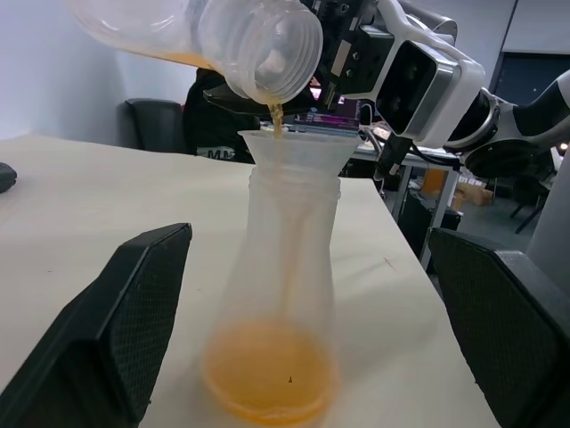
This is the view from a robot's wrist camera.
[request] Does the surface at x=509, y=296 lie farther from the camera than the surface at x=506, y=127? Return JSON.
[reply] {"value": false}
[request] Compute the depth difference, the surface at x=262, y=16 minus the surface at x=116, y=253. Answer in centimetres. Return JSON.
[reply] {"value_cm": 8.1}
[request] From the camera, how far is the surface at x=398, y=158? Answer in centimetres. Return JSON.
[reply] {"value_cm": 21.3}
[request] Distance of the surface at x=509, y=296 relative to the surface at x=262, y=16? Answer in centimetres. Return JSON.
[reply] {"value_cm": 14.4}
